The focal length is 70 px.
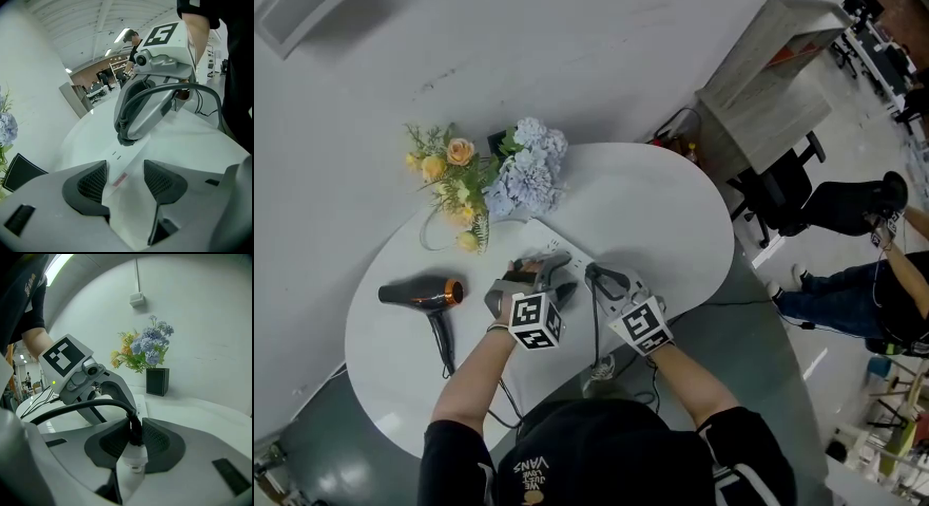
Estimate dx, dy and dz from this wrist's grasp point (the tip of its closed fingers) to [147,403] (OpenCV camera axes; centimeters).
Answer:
(7.1, 3.6, 15.5)

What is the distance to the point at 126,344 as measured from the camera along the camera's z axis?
285 millimetres

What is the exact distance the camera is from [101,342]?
1.811ft

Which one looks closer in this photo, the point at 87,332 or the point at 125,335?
the point at 125,335

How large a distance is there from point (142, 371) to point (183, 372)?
0.796 feet

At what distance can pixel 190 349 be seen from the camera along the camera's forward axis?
11.72 inches

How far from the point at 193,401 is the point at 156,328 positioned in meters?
0.31

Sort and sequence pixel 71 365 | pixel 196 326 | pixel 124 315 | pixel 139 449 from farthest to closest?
pixel 124 315 > pixel 196 326 > pixel 71 365 > pixel 139 449

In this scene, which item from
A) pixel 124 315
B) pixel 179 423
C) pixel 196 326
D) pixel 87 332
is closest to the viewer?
pixel 179 423

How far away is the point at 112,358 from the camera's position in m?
0.29

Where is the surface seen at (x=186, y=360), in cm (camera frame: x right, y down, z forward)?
(32.6, -10.8, 31.8)

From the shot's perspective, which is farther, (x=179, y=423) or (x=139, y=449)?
(x=179, y=423)

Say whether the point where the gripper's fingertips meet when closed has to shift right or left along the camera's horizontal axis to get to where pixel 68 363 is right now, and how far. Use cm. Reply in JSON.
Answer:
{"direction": "left", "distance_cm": 10.1}

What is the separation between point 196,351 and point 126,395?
43.4 centimetres

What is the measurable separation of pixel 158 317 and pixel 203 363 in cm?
37.0

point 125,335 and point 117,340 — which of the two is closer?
point 125,335

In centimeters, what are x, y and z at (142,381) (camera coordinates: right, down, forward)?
(10.4, 1.1, 46.1)

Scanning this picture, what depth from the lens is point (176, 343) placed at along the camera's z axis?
1.074 feet

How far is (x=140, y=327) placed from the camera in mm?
397

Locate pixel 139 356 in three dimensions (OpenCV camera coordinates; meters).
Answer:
(0.045, -0.081, 0.246)

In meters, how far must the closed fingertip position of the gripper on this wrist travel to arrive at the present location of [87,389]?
0.09

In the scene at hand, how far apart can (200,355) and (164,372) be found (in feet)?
0.86

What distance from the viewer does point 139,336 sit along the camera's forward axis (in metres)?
0.23

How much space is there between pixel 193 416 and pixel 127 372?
16.70 inches

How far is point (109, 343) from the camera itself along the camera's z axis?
1.706 feet

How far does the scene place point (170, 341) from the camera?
0.34 m

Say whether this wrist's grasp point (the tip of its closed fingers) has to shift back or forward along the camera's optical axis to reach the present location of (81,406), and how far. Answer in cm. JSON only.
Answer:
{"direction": "back", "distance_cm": 3.0}
